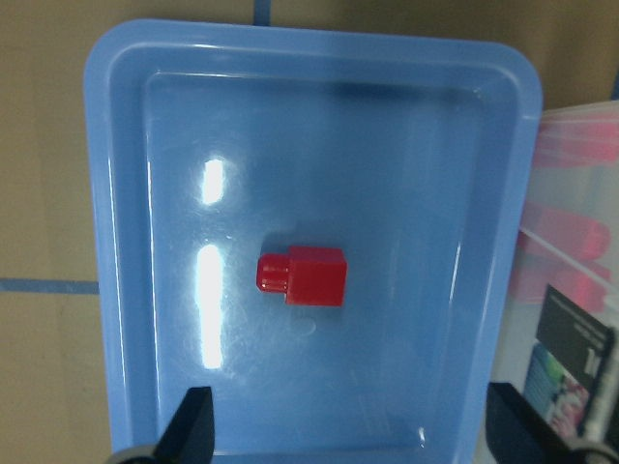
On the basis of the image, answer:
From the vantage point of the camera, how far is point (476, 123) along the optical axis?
0.294 metres

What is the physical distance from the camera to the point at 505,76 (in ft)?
0.853

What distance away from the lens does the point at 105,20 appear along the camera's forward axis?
26.1 cm

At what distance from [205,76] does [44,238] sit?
14.9cm

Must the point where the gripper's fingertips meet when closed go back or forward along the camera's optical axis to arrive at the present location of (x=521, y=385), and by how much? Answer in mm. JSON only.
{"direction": "forward", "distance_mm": 95}

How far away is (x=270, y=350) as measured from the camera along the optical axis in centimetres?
33.0

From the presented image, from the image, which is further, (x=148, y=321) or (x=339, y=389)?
(x=339, y=389)

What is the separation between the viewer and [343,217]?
1.005 feet

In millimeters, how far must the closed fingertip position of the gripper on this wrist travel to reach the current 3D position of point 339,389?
193

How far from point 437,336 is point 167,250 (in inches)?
8.10

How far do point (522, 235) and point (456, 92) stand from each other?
10.2 cm

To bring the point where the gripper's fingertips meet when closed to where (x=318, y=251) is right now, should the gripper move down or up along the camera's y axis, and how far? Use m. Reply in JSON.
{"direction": "up", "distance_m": 0.045}

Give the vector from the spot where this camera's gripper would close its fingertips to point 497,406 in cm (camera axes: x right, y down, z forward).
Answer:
(4.4, -0.5, -2.4)

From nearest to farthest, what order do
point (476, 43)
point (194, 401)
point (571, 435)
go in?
point (194, 401) < point (571, 435) < point (476, 43)

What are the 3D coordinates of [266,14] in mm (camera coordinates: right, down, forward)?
(-27, -131, 268)

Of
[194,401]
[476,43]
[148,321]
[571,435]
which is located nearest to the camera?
[194,401]

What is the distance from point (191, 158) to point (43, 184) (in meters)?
0.096

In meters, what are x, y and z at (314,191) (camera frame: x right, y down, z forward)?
(0.002, -0.028, 0.300)

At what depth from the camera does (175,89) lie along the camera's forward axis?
274 millimetres

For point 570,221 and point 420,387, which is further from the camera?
point 420,387

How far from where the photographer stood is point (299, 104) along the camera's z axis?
0.283 m

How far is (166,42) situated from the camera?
243 mm

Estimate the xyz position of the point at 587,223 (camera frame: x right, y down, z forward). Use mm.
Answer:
(134, -5, 217)

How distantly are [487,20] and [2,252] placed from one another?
346mm

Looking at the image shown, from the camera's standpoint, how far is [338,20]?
27.1 cm

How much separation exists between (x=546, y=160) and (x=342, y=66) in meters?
0.131

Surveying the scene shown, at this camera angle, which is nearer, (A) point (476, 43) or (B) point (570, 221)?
(B) point (570, 221)
